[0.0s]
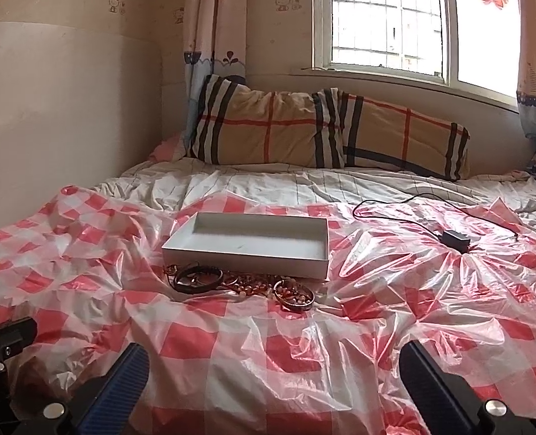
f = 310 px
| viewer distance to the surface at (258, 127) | 120.0 cm |
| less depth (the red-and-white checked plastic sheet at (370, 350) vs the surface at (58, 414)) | the surface at (58, 414) |
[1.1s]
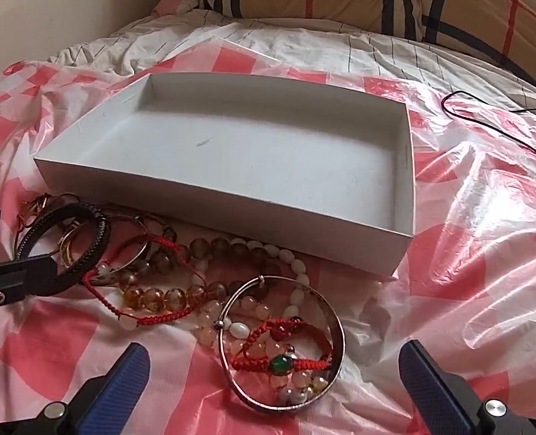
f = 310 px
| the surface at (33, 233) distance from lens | 17.2 cm |
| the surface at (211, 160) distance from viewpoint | 24.2 cm |
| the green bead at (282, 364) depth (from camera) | 11.0 cm |
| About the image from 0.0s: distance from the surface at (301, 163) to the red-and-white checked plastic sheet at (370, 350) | 97.4 cm |
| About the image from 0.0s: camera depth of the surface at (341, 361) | 28.1 cm |
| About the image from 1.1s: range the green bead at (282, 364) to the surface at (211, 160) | 17.6 cm |
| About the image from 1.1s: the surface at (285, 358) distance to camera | 11.2 cm |
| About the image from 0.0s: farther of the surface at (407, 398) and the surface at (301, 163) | the surface at (301, 163) |
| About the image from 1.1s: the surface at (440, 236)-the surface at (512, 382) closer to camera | the surface at (512, 382) |
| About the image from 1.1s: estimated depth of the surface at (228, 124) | 28.2 cm |
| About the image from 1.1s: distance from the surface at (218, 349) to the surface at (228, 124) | 21.6 cm |
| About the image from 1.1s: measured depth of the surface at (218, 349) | 12.5 cm |
